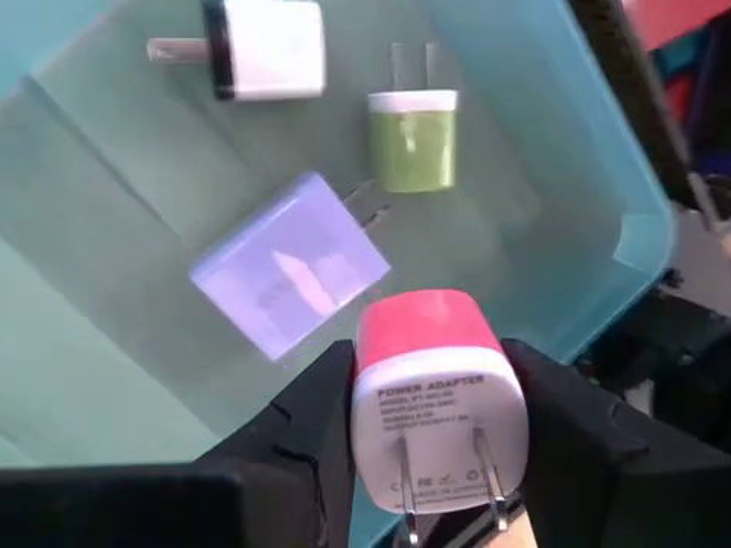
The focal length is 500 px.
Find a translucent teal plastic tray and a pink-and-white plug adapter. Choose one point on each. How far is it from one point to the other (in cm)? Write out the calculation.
Translucent teal plastic tray: pixel (81, 169), depth ≈ 16.6 cm
Pink-and-white plug adapter: pixel (439, 431), depth ≈ 8.1 cm
Offset in the image plane ≈ 12.9 cm
Depth offset = 16.6 - 8.1 = 8.5 cm
Total distance = √(offset in the image plane² + depth offset²) = √(12.9² + 8.5²) = 15.4 cm
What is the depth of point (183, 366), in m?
0.20
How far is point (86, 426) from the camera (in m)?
0.20
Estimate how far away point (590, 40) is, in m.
0.18
